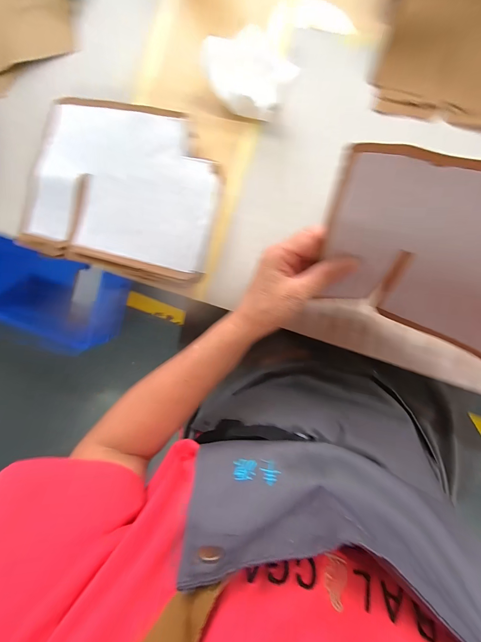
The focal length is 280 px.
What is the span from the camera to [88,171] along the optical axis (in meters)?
0.35

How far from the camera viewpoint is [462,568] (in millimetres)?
191

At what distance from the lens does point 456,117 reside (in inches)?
12.07

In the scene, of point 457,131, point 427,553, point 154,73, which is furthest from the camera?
point 154,73

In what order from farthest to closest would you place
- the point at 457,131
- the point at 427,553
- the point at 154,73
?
the point at 154,73 > the point at 457,131 > the point at 427,553

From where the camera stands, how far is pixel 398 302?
29.7 centimetres

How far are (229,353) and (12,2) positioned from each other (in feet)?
1.94

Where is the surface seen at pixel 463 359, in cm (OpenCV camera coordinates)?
(24.9, 4.2, 31.4)

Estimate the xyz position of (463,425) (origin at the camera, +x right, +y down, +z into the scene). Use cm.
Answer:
(32.6, 15.1, 41.6)

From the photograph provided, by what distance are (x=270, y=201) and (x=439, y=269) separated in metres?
0.21

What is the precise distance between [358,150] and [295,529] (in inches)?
9.52

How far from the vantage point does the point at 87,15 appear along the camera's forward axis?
391 mm

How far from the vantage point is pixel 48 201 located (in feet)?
1.24

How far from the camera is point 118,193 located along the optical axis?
0.35 metres

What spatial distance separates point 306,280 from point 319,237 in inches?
1.68

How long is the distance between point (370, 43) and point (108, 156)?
0.34 m

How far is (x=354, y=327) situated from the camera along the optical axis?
0.34m

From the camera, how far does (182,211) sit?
0.34m

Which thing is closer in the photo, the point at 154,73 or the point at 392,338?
the point at 392,338

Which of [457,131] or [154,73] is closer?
[457,131]

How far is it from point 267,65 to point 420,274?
0.30m

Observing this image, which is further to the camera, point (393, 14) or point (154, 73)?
point (154, 73)

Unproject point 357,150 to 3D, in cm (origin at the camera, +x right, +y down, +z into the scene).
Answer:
(7.6, -11.1, 17.6)
